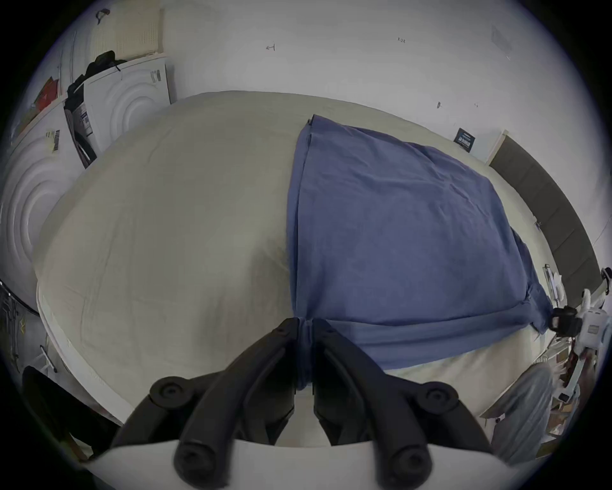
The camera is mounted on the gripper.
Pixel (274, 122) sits 14.5 inches from the camera.
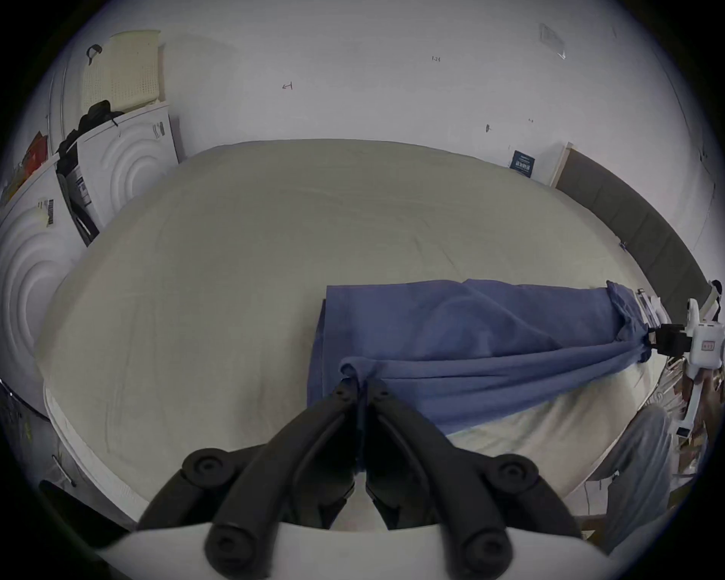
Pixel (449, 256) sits 10.1 inches from the camera.
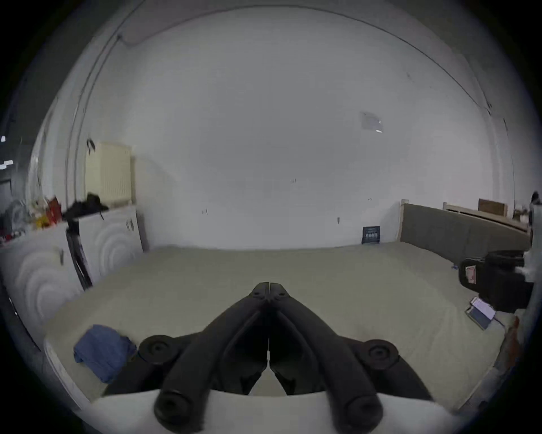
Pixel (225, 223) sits 44.2 inches from the camera.
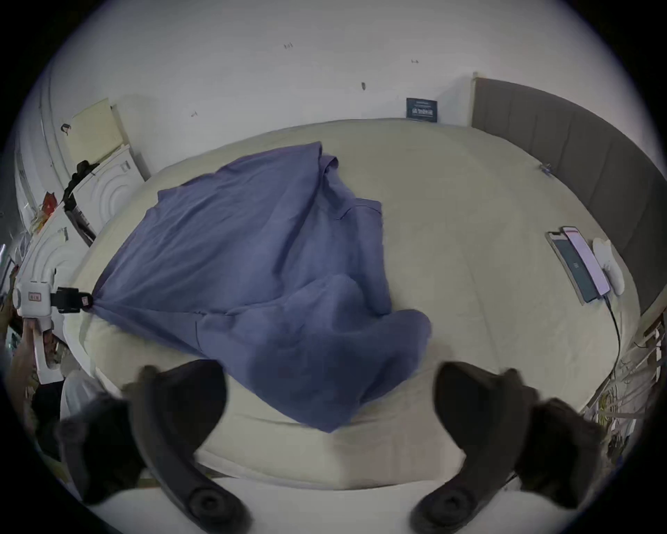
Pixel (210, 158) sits 23.9 inches from the camera.
